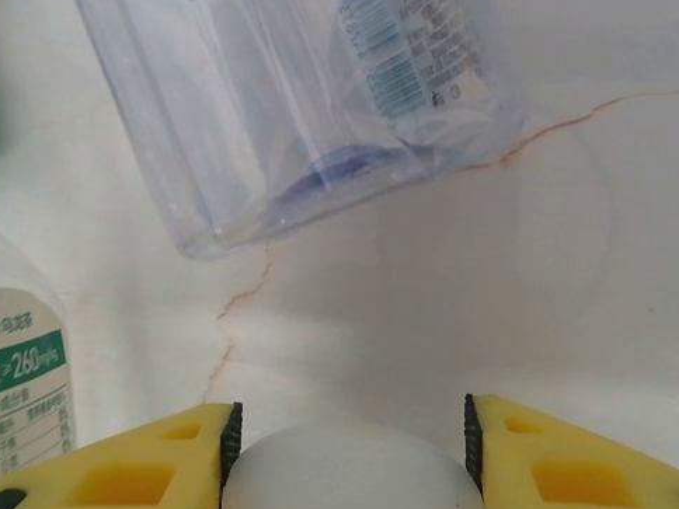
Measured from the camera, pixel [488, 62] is ten centimetres away.
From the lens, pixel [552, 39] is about ten centimetres away.
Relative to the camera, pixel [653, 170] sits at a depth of ten centimetres.
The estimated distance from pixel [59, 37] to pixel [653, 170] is thirteen centimetres.
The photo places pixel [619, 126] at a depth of ten centimetres.
